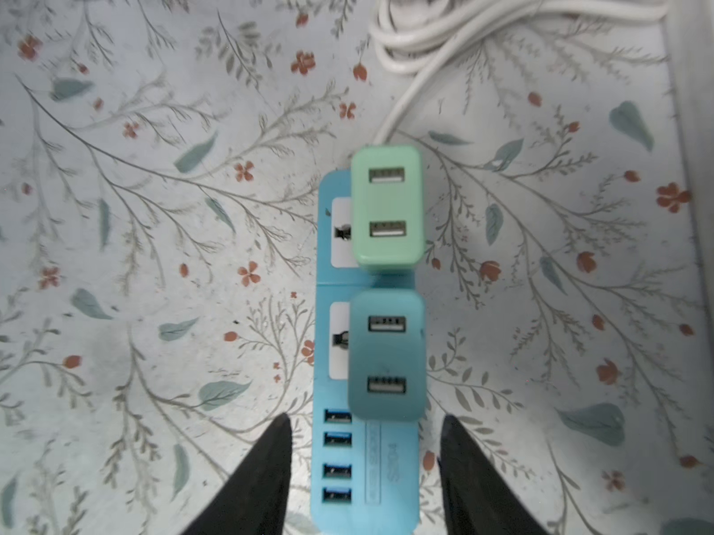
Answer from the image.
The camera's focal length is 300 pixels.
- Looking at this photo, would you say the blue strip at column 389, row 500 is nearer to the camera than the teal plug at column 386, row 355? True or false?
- false
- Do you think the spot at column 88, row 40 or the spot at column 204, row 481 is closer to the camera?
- the spot at column 204, row 481
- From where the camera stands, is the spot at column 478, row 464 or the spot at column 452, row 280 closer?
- the spot at column 478, row 464
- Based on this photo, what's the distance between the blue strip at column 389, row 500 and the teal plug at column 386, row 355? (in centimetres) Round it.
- 7 cm
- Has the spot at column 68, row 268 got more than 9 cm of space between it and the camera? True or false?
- true
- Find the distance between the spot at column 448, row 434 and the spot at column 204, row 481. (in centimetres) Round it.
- 16 cm
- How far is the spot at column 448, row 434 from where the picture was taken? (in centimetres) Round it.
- 8 cm
